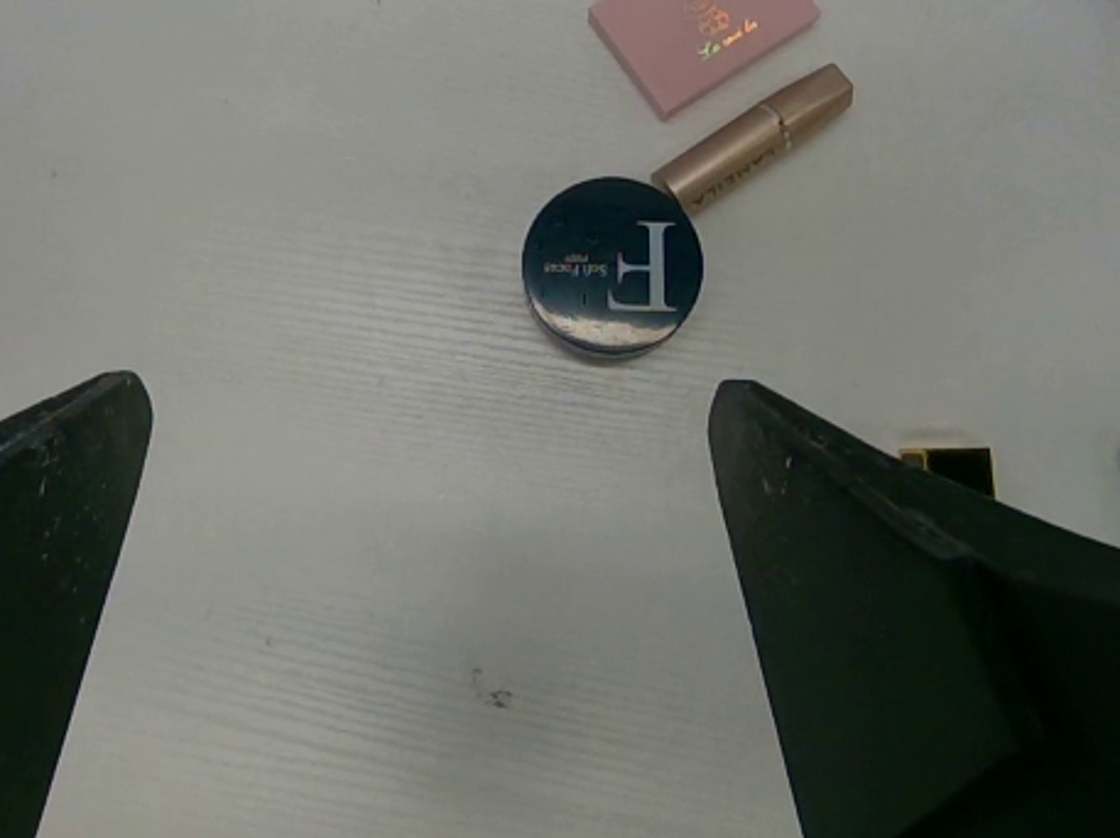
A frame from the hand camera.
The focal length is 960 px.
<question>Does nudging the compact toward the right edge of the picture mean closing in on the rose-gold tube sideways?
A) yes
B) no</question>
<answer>A</answer>
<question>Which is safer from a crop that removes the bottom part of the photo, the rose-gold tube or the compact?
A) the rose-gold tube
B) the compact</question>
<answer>A</answer>
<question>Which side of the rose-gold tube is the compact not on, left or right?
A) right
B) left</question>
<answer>A</answer>
